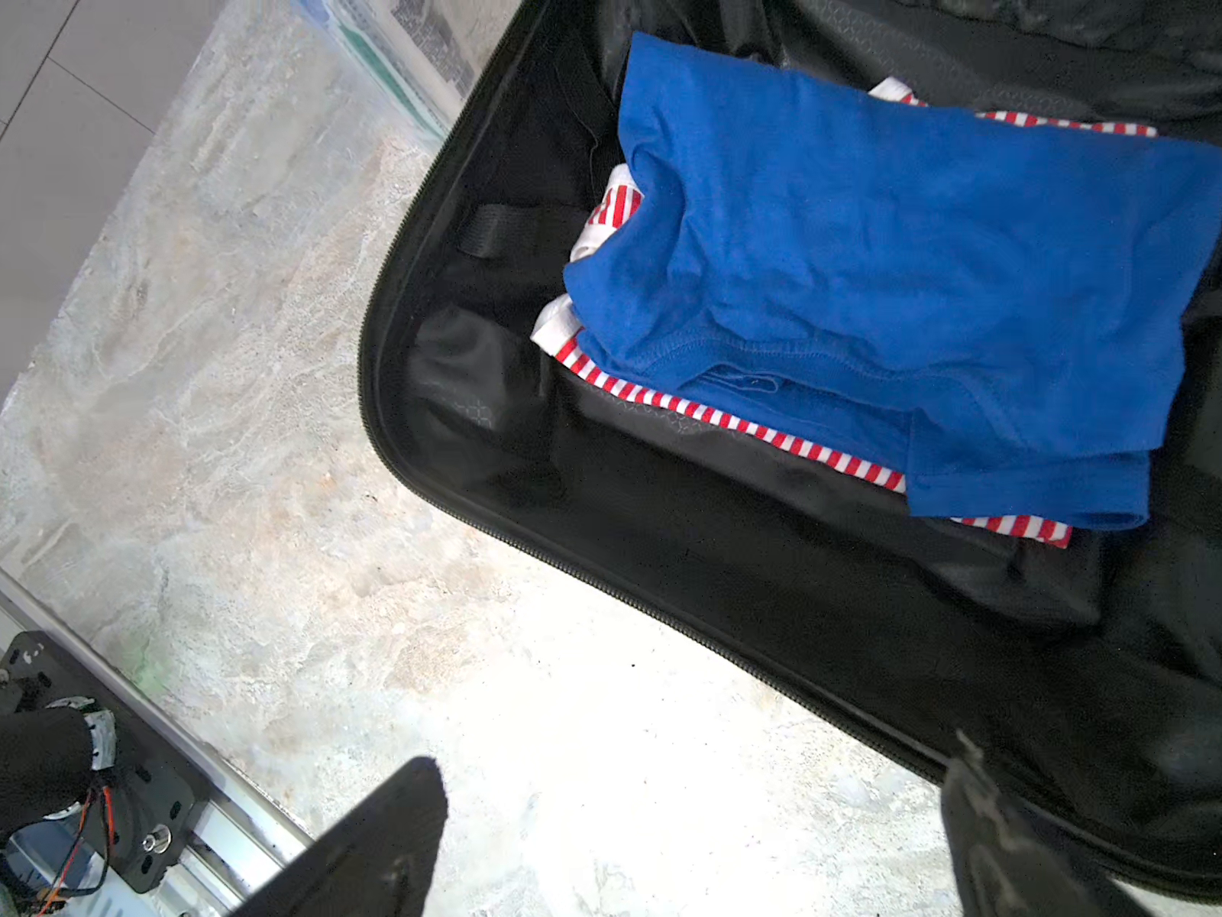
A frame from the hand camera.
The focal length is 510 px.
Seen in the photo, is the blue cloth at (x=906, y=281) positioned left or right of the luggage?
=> left
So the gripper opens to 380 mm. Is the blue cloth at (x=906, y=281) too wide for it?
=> No
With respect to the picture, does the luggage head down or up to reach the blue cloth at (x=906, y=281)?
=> up
